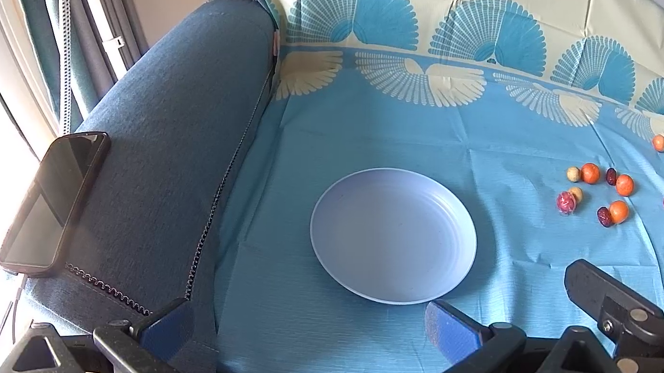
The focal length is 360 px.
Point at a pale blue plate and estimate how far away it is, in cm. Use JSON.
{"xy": [390, 234], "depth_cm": 41.4}
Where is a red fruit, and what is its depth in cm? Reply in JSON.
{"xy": [605, 217], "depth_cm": 39.8}
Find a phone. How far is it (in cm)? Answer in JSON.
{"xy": [39, 232], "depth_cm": 23.2}
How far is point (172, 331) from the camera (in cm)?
11.1
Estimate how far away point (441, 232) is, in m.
0.41
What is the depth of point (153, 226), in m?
0.30
